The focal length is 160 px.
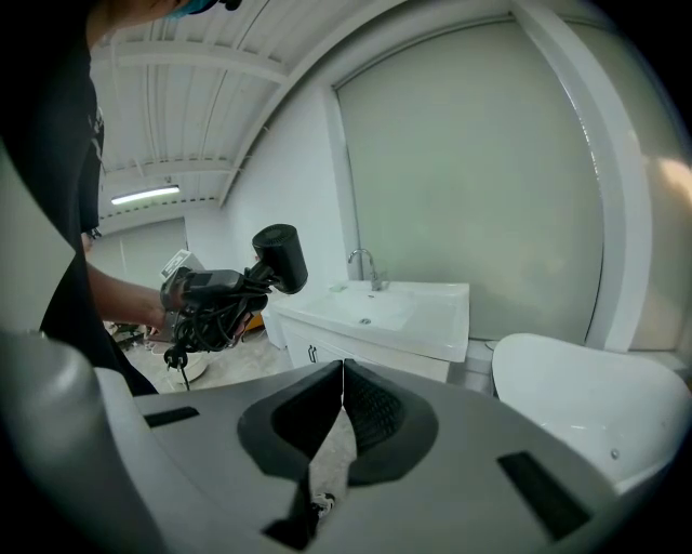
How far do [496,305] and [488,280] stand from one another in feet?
0.48

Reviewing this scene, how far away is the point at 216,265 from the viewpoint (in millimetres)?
3598

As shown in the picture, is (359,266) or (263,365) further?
(263,365)

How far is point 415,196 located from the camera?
0.86m

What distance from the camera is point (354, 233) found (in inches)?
45.60

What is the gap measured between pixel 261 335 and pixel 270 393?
2.42 meters

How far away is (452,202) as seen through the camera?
740mm

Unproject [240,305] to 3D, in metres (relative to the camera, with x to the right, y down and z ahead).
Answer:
(-0.136, 0.036, 0.187)

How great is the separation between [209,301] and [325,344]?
23.93 inches

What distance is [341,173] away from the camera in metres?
1.04

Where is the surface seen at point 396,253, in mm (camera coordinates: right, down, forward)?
(321, -153, 1032)

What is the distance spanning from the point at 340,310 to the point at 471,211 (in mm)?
938

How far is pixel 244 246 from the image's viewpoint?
2679mm

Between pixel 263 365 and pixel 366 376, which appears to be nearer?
pixel 366 376

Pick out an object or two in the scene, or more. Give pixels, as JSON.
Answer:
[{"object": "plug", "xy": [173, 358]}]

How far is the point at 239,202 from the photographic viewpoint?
8.288 feet

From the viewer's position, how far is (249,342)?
1920mm

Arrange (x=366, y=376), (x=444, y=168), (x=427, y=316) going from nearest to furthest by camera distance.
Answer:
(x=366, y=376)
(x=427, y=316)
(x=444, y=168)
